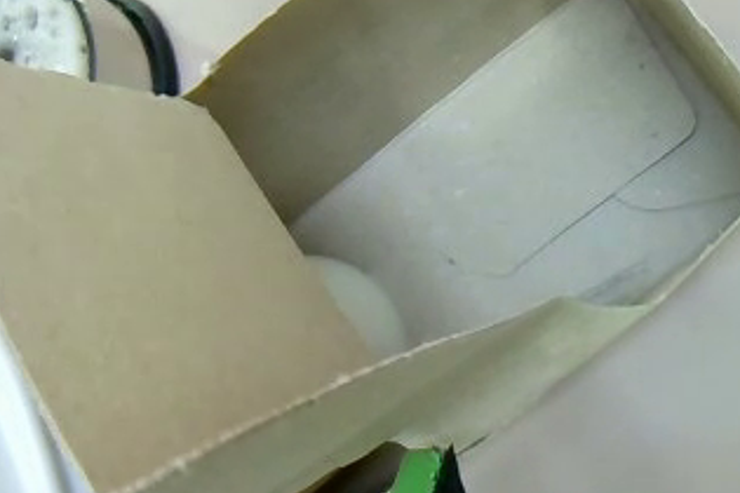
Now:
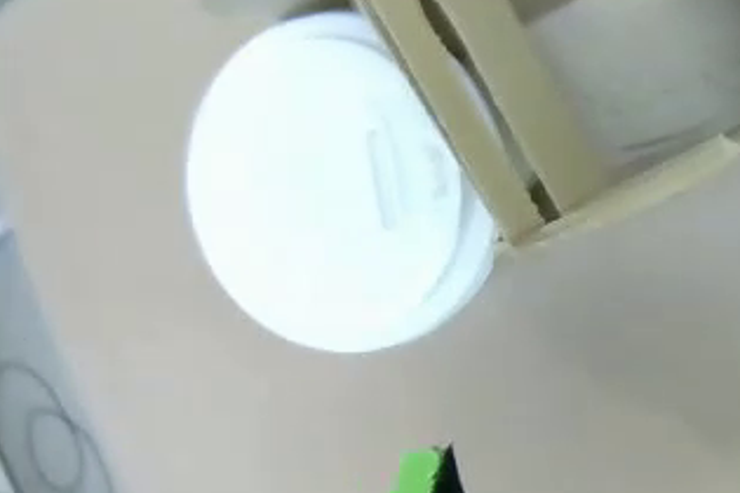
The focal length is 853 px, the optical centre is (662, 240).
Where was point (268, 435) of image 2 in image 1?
out of view
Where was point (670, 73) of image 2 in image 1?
[565, 203]
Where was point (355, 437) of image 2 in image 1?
out of view
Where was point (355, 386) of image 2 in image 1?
out of view
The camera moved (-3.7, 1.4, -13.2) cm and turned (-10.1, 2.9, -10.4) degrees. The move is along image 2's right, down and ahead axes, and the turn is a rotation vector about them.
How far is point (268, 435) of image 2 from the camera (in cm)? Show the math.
Match in image 1: out of view, so can't triangulate
Depth ≈ 40.1 cm
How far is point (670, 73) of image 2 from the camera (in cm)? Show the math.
Match in image 1: (565, 203)
Lens distortion: small
Without the rotation = (565, 203) rotated by (10.1, -2.9, 10.4) degrees = (541, 28)
Shift in x = 541 - 670 = -129 px
Pixels from centre = 541 - 662 = -121 px
Depth = (focal length × move right - pixels from centre × move ahead) / shift = (853 × (-3.7) - (-121) × (-13.2)) / (-129) = (-3156.1 - 1597.2) / (-129) = -4753.3 / (-129) = 36.8 cm
